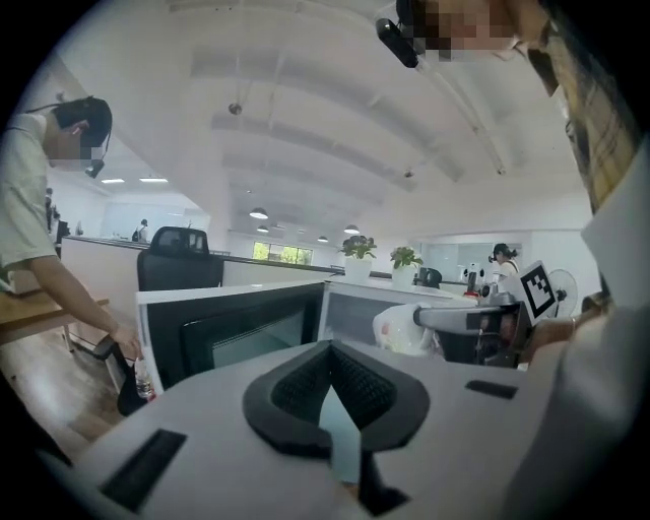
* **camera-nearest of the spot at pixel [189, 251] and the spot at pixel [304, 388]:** The spot at pixel [304, 388].
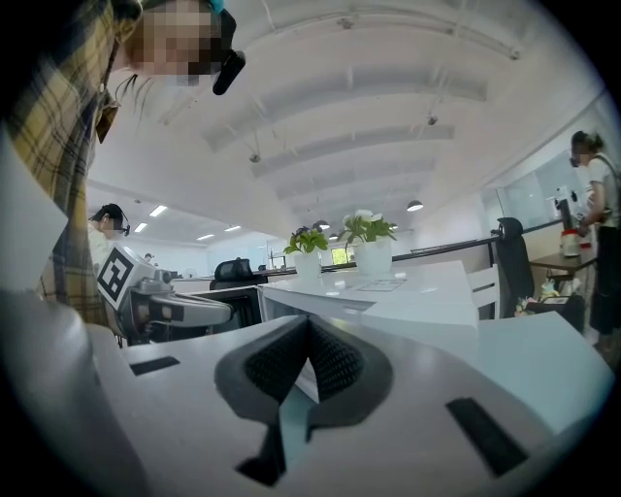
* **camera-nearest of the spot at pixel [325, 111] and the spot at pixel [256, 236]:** The spot at pixel [325, 111].
